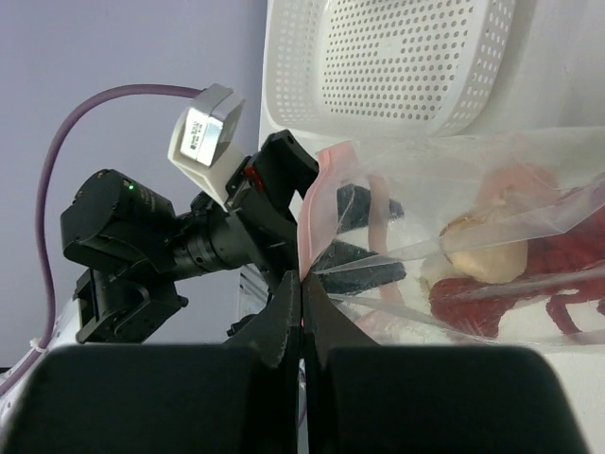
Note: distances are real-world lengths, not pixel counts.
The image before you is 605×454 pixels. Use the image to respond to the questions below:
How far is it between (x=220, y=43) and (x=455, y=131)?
0.546 m

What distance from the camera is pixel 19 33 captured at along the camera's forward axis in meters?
0.560

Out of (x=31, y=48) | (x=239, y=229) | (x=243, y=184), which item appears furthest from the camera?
(x=31, y=48)

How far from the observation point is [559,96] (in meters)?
0.310

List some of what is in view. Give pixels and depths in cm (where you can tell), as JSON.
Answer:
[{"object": "white basket", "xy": [416, 57], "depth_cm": 42.6}, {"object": "zip-top bag", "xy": [501, 180]}, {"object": "red lobster", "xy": [510, 288], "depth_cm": 25.3}]

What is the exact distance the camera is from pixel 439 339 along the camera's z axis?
24.7 cm

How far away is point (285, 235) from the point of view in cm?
24.1

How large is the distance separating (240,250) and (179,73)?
560mm

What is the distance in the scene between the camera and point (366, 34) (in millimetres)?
492

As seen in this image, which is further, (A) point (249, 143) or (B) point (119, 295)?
(A) point (249, 143)

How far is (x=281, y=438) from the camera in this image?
0.063 m

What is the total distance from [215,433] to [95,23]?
0.763 metres

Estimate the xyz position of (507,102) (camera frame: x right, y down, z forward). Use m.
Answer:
(0.190, -0.121, 0.346)

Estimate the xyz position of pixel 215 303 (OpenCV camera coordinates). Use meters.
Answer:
(-0.216, 0.170, 0.876)

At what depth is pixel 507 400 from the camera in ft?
0.099

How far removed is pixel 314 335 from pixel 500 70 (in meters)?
0.368

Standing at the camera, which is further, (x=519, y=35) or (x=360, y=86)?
(x=360, y=86)

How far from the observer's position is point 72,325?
0.331 meters
